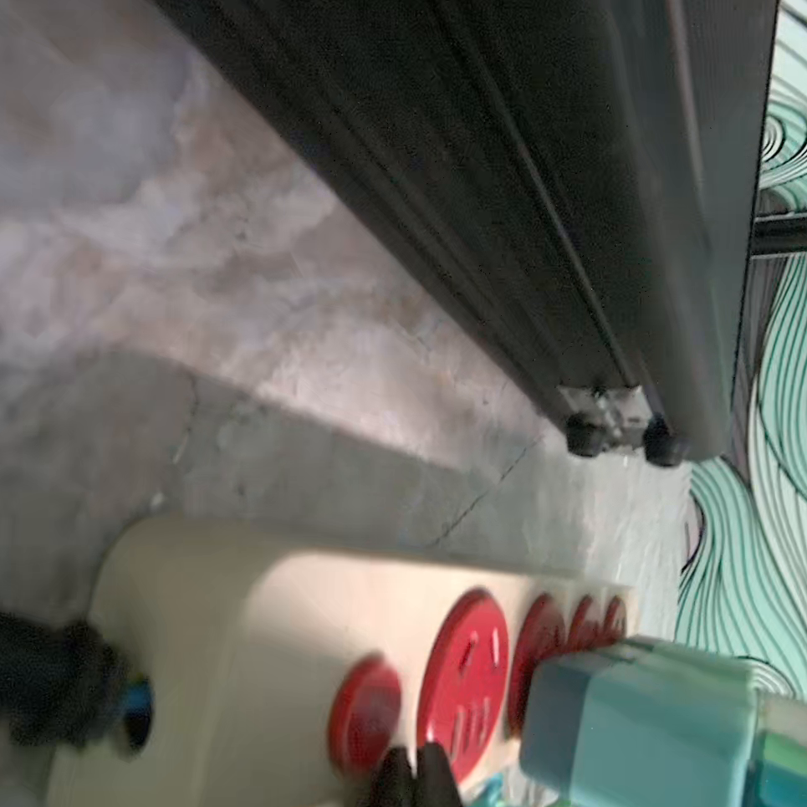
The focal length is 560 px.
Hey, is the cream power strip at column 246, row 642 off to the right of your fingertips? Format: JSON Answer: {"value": false}
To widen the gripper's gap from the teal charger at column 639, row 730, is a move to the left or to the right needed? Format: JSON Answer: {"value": "left"}
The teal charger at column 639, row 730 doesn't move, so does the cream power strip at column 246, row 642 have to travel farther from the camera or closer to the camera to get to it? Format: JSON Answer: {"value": "farther"}
